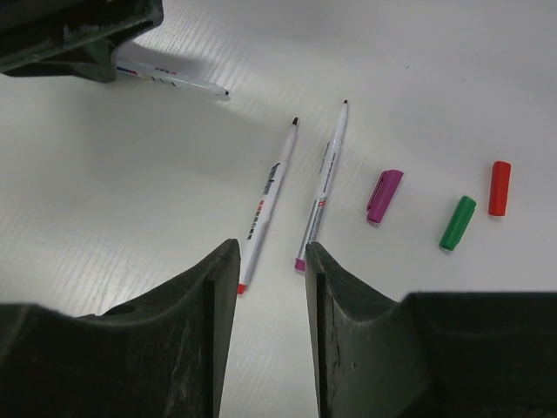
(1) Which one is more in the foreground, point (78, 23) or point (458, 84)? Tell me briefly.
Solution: Point (78, 23) is closest.
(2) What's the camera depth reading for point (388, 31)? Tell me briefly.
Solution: I'd estimate 26.9 centimetres.
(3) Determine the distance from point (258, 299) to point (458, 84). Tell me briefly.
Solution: They're about 23.0 centimetres apart.
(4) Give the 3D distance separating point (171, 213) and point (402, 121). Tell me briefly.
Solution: Looks like 18.8 centimetres.
